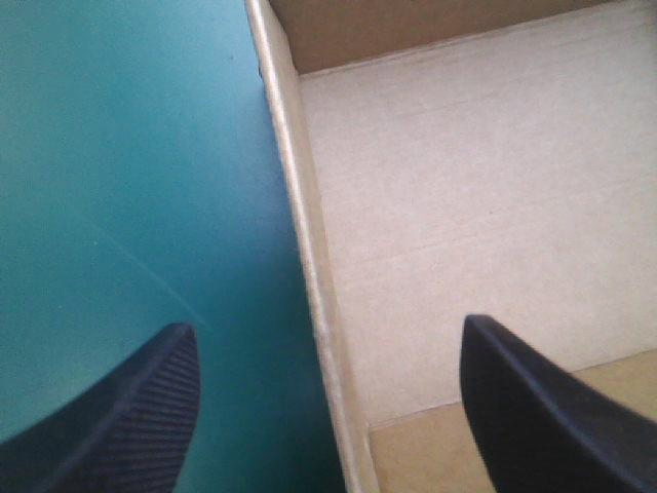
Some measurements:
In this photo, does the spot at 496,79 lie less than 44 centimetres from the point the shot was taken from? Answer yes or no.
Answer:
Yes
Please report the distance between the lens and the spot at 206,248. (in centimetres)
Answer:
Approximately 25.6 centimetres.
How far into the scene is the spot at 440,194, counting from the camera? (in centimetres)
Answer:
25.9 centimetres from the camera.
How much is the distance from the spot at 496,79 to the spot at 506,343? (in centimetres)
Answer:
Best guess: 19.7 centimetres.
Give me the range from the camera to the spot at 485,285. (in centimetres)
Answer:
About 25.7 centimetres from the camera.
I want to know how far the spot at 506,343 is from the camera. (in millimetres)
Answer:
That's 100 millimetres.
